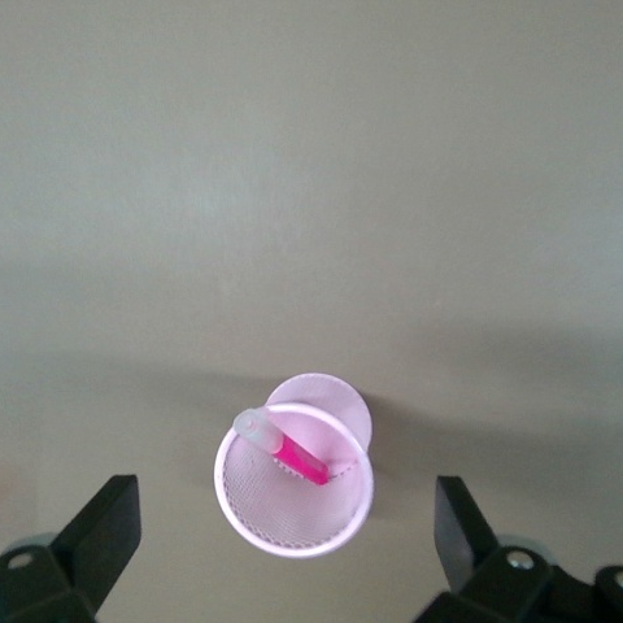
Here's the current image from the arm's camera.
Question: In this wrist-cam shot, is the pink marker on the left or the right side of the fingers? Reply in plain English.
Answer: I'm going with left.

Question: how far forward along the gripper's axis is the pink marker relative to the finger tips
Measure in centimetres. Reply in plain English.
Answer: Around 14.7 centimeters to go.

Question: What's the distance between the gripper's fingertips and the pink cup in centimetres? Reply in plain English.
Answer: 20.2 centimeters in a straight line.

